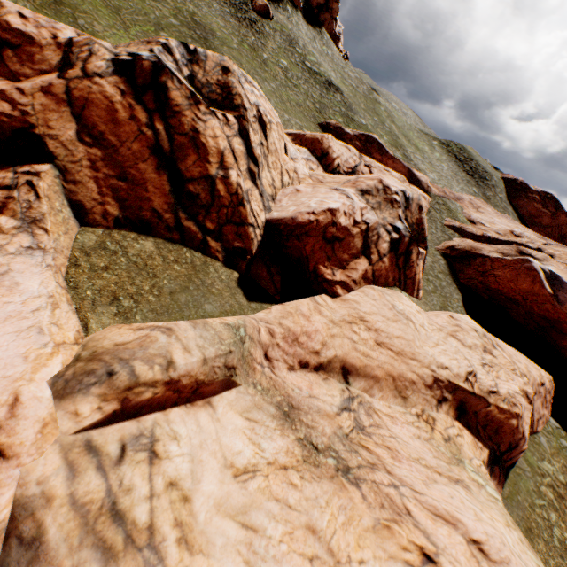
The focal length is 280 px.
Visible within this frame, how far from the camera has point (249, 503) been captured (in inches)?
320

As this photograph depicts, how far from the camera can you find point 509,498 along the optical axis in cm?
1537

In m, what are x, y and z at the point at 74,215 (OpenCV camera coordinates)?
(-9.50, -3.09, 12.91)

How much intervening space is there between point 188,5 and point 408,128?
45295 mm

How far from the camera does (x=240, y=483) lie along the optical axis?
855 centimetres

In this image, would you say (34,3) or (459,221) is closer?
(34,3)

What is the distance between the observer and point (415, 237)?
76.0 ft

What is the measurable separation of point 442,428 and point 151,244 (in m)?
16.9

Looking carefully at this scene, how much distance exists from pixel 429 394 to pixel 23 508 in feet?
51.9

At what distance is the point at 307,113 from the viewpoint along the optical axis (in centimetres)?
3769

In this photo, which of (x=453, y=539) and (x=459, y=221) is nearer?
(x=453, y=539)

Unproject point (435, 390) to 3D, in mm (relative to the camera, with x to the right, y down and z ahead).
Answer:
(7997, 5619, 14922)

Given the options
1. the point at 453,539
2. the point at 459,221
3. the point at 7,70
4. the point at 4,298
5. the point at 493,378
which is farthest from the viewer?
the point at 459,221

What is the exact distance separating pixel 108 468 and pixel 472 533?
1016 centimetres

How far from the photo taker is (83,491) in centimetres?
676

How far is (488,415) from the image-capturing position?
14.9 m

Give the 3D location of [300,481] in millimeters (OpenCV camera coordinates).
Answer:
(549, 6297, 9016)

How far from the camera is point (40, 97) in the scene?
40.1ft

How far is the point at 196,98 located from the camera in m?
14.8

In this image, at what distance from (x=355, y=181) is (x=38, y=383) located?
21574 mm

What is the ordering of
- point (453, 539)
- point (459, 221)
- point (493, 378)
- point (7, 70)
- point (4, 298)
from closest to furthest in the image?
point (453, 539)
point (4, 298)
point (7, 70)
point (493, 378)
point (459, 221)

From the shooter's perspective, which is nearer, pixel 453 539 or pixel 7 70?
pixel 453 539

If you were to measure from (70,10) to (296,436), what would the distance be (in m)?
33.7
